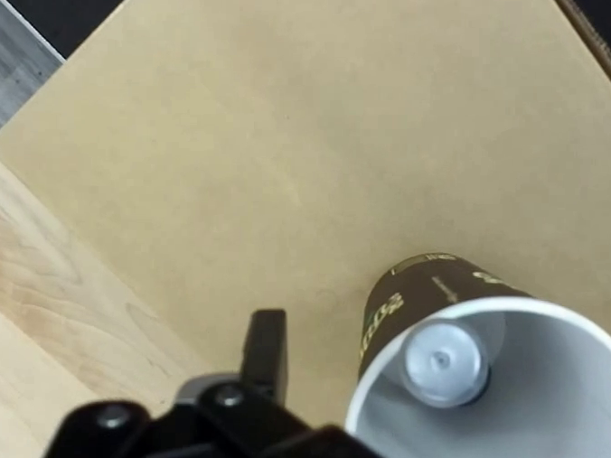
- Quick one: depth of the point at <34, 386>? Answer in a sentence.
- The distance from the camera to the point at <34, 386> is 385 mm.
- Find the depth of the point at <272, 239>. Answer in a sentence.
- The camera is separated from the point at <272, 239> by 281 mm.
- Now find how far the point at <399, 265> is from the point at <169, 243>. Answer in a sentence.
- distance from the point at <169, 243> to the point at <399, 265> is roughly 97 mm
- What's the depth of the point at <343, 57> in this frame? Answer in a sentence.
- The distance from the camera to the point at <343, 57> is 265 mm.
- Please tell me the depth of the point at <169, 243> as seen from the camera. Answer in a sentence.
- The distance between the camera and the point at <169, 243> comes out to 281 mm.
- Has the point at <124, 31> got more than 100 mm of space between it and the camera? Answer yes or no.
- Yes.
- Say the depth of the point at <352, 215>. Answer in a sentence.
- Looking through the camera, the point at <352, 215> is about 279 mm away.
